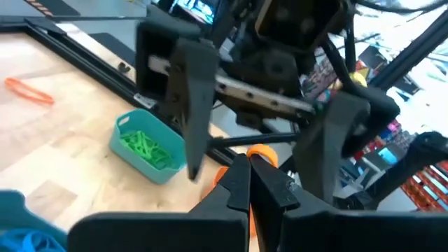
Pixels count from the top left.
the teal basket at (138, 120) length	16.0 centimetres
